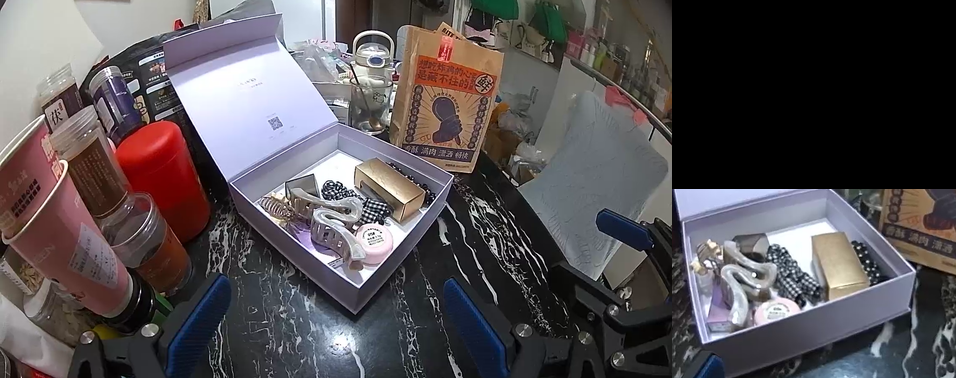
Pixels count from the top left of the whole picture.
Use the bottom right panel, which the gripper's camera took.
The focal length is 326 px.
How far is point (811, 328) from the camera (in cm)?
30.4
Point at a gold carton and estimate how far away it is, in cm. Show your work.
Position in the image: (839, 264)
Edge pixels: (816, 271), (856, 255)
Size in the image = √((856 − 816)² + (271 − 255)²) = 43 px
Real size ≈ 5.0 cm
Distance = focal length × real size / size in the image = 326 × 5.0 / 43 = 37.9 cm
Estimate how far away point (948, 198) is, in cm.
36.2
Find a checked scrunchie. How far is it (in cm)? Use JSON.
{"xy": [789, 272], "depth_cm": 37.8}
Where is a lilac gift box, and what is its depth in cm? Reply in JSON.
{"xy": [852, 319], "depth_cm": 32.4}
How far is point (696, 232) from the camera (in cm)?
41.7
